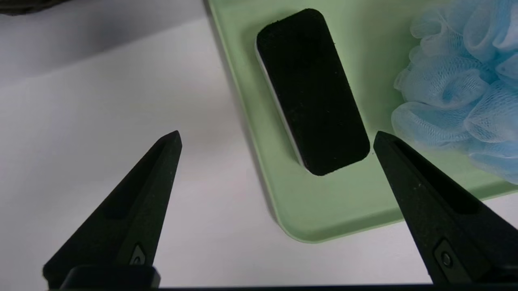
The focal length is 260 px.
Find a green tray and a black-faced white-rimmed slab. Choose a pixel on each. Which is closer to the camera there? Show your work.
Green tray: at (323, 210), depth ≈ 25.0 cm
Black-faced white-rimmed slab: at (311, 88), depth ≈ 20.1 cm
Depths: 20.1 < 25.0
Closer to the camera: black-faced white-rimmed slab
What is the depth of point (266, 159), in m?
0.244
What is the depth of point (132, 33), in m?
0.232
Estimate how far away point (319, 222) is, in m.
0.252
